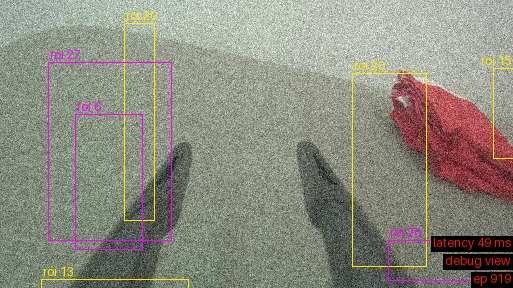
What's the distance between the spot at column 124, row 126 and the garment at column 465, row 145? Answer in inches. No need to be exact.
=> 13 in
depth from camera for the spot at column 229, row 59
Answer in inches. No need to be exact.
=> 17 in
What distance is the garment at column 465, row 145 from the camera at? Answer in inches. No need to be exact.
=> 10 in
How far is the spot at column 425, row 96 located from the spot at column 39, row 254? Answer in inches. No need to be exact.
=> 15 in
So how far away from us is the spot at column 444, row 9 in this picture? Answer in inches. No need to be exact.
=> 23 in
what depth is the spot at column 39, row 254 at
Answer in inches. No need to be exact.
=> 6 in
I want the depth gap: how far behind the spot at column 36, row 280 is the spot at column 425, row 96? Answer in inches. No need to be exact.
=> 6 in
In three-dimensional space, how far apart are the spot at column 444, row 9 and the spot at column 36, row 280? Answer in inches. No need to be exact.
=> 32 in
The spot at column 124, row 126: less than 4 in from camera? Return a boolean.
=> False
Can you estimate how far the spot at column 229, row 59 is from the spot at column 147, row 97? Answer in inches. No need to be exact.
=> 7 in
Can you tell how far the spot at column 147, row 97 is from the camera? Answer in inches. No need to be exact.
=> 11 in
